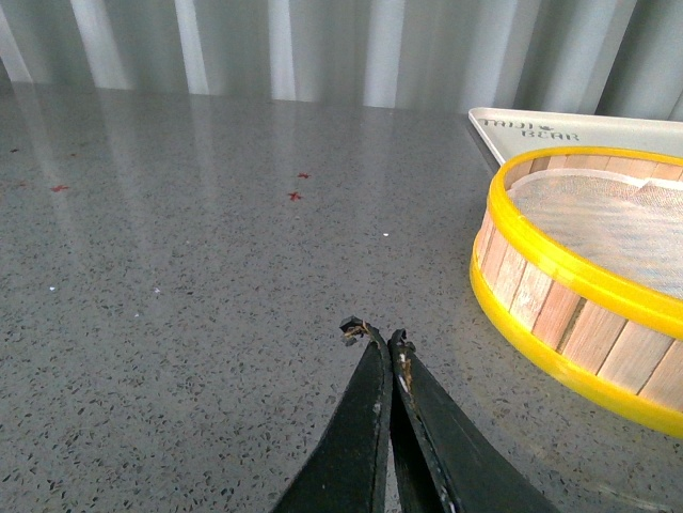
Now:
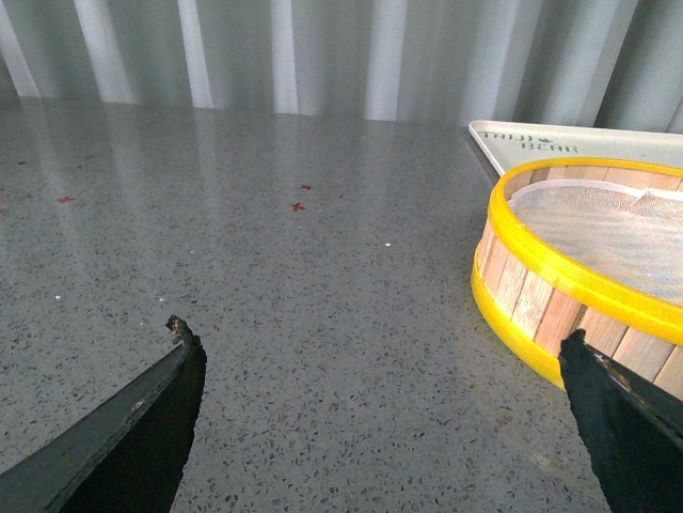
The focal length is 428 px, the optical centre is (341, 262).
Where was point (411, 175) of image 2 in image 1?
[410, 164]
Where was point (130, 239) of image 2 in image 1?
[125, 229]
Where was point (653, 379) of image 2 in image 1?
[652, 372]
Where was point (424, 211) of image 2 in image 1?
[422, 200]
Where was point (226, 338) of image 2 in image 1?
[222, 329]
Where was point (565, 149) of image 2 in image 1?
[565, 137]
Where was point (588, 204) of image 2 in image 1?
[588, 194]
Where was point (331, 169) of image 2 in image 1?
[329, 157]
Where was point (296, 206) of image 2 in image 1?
[293, 195]
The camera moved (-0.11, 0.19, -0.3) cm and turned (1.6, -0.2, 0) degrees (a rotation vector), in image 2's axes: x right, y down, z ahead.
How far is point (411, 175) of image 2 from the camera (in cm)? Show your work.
Match in image 1: (410, 164)
Lens distortion: small
Without the rotation = (410, 164) rotated by (-1.6, 0.2, 0) degrees = (411, 176)
Shift in y = 176 - 175 = 1 px, too small to triangulate
Depth ≈ 49.3 cm
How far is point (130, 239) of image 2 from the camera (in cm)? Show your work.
Match in image 1: (125, 229)
Lens distortion: small
Without the rotation = (125, 229) rotated by (-1.6, 0.2, 0) degrees = (127, 241)
Shift in x = 127 - 130 = -3 px, too small to triangulate
Depth ≈ 34.3 cm
